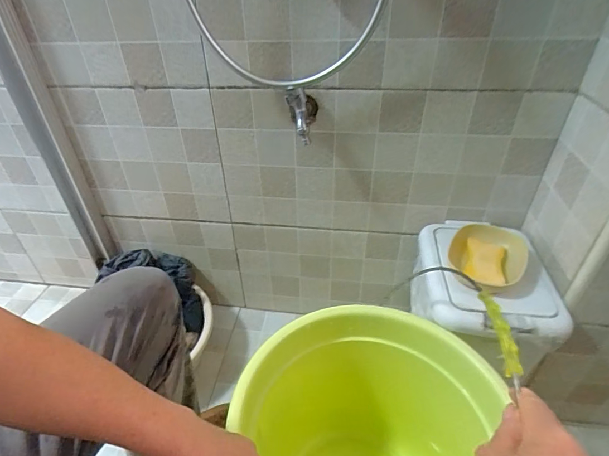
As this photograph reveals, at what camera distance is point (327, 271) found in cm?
87.8

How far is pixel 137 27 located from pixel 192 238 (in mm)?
442

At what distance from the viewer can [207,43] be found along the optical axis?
58.1 centimetres

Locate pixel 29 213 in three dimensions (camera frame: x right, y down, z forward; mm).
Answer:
(-664, -34, 872)

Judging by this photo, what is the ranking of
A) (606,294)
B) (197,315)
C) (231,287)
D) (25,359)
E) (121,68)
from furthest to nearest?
(231,287) > (197,315) > (121,68) > (606,294) > (25,359)

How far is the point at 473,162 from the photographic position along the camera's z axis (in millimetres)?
669

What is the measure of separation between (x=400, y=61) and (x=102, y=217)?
0.716m

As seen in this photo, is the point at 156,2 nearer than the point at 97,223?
Yes

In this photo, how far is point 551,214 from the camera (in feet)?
2.092

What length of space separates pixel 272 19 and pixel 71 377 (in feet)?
1.818

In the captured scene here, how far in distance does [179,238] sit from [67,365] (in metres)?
0.583

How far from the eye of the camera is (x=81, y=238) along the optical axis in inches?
35.49

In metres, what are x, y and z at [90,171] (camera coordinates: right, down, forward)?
(-0.460, -0.120, 0.782)

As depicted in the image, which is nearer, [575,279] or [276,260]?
[575,279]

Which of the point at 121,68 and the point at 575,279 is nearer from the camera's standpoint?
the point at 575,279

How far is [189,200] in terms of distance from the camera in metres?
0.798

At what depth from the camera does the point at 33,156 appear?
776 mm

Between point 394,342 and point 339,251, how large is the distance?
288mm

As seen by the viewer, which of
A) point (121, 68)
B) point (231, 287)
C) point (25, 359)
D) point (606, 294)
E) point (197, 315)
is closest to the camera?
point (25, 359)

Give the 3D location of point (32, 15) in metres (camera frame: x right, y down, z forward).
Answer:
(-0.467, -0.364, 0.619)

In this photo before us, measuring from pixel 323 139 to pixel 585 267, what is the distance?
44.8 centimetres

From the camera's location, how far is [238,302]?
97.3 cm

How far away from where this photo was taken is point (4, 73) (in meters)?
0.667
